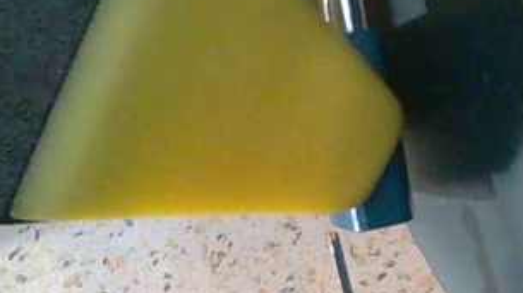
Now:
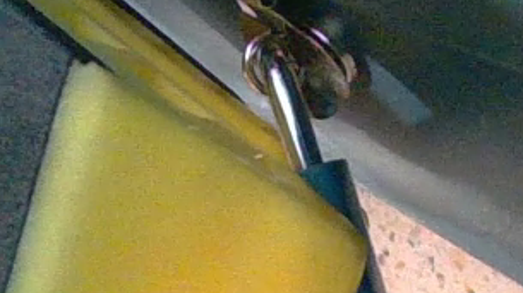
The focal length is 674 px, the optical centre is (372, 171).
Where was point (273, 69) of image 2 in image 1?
moved
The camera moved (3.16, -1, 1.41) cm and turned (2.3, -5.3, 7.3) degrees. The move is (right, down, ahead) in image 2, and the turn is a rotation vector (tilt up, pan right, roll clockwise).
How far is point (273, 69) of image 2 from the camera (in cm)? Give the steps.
In image 1: it moved, so can't triangulate
Estimated depth: about 9.1 cm
